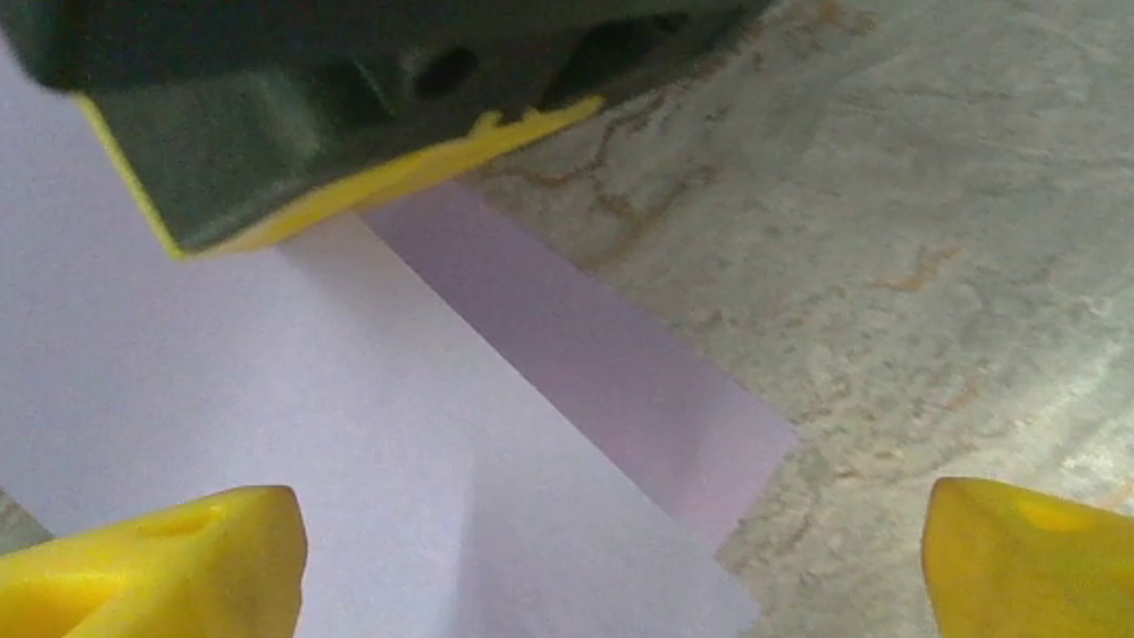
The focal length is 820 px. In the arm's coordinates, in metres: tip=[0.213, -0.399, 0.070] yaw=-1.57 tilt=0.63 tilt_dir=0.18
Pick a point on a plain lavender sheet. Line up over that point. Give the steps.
Plain lavender sheet: at (701, 444)
Spot straight below the gripper: (647, 473)
Offset right in the image ~ 0.009 m
Offset up in the image ~ 0.005 m
Image right, in the arm's axes = (cos(yaw), sin(yaw)) = (cos(-1.57), sin(-1.57)) = (0.001, -1.000)
Image up, in the arm's axes = (-sin(yaw), cos(yaw)) = (1.000, 0.001)
Move = offset right * image right + offset up * image up = 0.009 * (0.001, -1.000) + 0.005 * (1.000, 0.001) = (0.005, -0.009) m
Target = tip + move = (0.213, -0.399) + (0.005, -0.009) = (0.218, -0.408) m
Length of the move = sqrt(0.005**2 + (-0.009)**2) = 0.010 m
Already lined up (within 0.02 m)? 0.010 < 0.02, so yes
